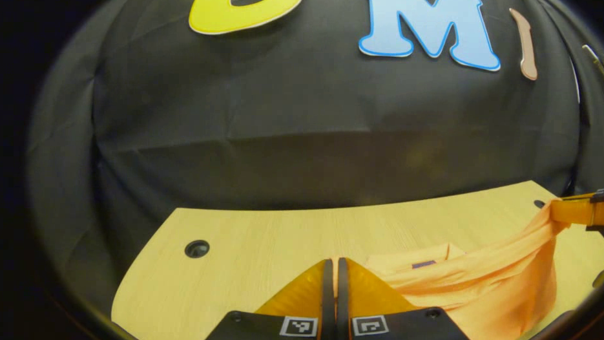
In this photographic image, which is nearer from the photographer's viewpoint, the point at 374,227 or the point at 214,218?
the point at 374,227

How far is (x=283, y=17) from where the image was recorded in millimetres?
339

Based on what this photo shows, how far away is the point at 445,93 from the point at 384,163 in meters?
0.235

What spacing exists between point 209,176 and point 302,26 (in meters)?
0.444

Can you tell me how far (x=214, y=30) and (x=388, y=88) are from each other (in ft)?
1.457

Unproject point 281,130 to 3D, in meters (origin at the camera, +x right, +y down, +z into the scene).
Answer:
(-0.043, -0.091, 0.419)

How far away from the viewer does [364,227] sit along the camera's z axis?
0.381 m

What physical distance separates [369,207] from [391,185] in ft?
0.250

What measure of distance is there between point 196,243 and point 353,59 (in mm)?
537

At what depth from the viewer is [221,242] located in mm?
370

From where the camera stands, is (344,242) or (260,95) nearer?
(344,242)

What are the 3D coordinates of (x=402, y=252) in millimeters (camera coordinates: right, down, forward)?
(166, 162, 296)

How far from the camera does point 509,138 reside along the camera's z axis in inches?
14.21

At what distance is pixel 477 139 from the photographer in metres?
0.377

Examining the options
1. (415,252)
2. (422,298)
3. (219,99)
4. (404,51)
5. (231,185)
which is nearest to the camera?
(422,298)

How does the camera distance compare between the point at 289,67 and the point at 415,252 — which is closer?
the point at 415,252

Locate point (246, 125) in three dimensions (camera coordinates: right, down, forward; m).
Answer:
(-0.121, -0.107, 0.423)

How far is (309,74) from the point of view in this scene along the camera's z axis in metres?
0.382

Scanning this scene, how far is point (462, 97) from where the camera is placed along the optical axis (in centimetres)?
34.2

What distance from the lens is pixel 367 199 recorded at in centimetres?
46.0

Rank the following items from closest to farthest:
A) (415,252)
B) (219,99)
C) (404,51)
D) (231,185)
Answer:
1. (415,252)
2. (404,51)
3. (219,99)
4. (231,185)

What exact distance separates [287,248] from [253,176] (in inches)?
7.86

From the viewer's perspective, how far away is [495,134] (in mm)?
364
